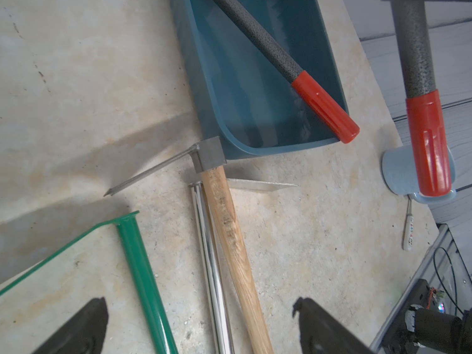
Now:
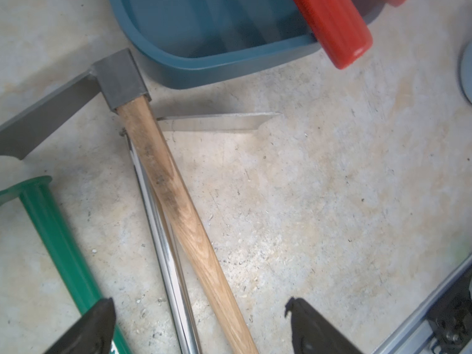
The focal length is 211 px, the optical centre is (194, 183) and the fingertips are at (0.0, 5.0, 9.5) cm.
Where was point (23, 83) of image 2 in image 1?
[121, 139]
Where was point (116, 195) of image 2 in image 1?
[176, 230]
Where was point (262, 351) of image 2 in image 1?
out of view
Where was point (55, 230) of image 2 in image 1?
[140, 254]
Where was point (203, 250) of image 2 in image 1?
[248, 276]
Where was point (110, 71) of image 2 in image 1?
[208, 148]
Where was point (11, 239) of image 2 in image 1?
[93, 261]
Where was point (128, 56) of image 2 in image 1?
[219, 140]
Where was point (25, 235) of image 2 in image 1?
[105, 258]
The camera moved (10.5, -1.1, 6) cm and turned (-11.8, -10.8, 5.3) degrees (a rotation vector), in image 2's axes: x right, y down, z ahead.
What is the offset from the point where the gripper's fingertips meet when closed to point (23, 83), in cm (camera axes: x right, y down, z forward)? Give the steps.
Same point in image 1: (121, 139)
Lens distortion: small
Corrected for the turn = (121, 139) rotated by (11.8, 10.8, -5.3) degrees = (154, 100)
Parallax in x = 154 − 23 = 131 px
Pixels from centre = 154 − 194 = -40 px
Depth = (focal length × move right − pixels from centre × move ahead) ÷ parallax = (211 × 10.5 − (-40) × 6) ÷ 131 = (2215.5 − (-240)) ÷ 131 = 2455.5 ÷ 131 = 18.7 cm
Right of the camera ≈ -15.2 cm
Down from the camera ≈ -8.5 cm
Offset = (right, down, depth) − fingertips = (-15.2, -8.5, 18.7) − (0.0, 5.0, 9.5) = (-15.2, -13.5, 9.2) cm
Between the fingers? no
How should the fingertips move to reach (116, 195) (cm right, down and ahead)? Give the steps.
Same point in image 1: (176, 230)
Lens distortion: small
Corrected for the turn = (176, 230) rotated by (11.8, 10.8, -5.3) degrees = (218, 185)
Parallax in x = 218 − 116 = 102 px
Pixels from centre = 218 − 194 = 24 px
Depth = (focal length × move right − pixels from centre × move ahead) ÷ parallax = (211 × 10.5 − 24 × 6) ÷ 102 = (2215.5 − 144) ÷ 102 = 2071.5 ÷ 102 = 20.3 cm
Right of the camera ≈ -7.5 cm
Down from the camera ≈ 1.0 cm
Offset = (right, down, depth) − fingertips = (-7.5, 1.0, 20.3) − (0.0, 5.0, 9.5) = (-7.5, -4.0, 10.8) cm
Between the fingers? no
